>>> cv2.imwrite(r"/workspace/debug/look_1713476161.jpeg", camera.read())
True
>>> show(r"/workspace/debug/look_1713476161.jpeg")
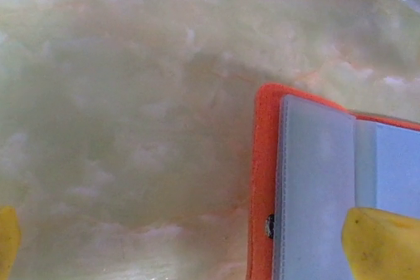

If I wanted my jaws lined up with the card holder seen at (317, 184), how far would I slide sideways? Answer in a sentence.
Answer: Relative to the jaws, the side-to-side position of the card holder seen at (317, 184) is 0.052 m right.
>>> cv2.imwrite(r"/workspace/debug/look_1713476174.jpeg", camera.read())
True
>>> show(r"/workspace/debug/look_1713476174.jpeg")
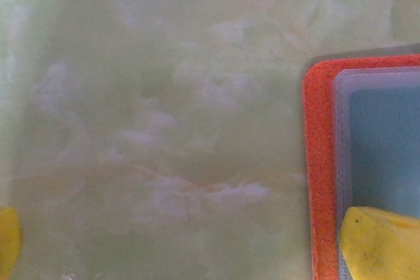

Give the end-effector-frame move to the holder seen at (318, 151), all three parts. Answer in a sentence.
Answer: In the end effector's own frame, reaching the holder seen at (318, 151) takes a move of 0.042 m right, 0.011 m up and 0.010 m forward.
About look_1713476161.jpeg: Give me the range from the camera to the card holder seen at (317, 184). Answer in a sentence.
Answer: The range from the camera to the card holder seen at (317, 184) is 0.123 m.
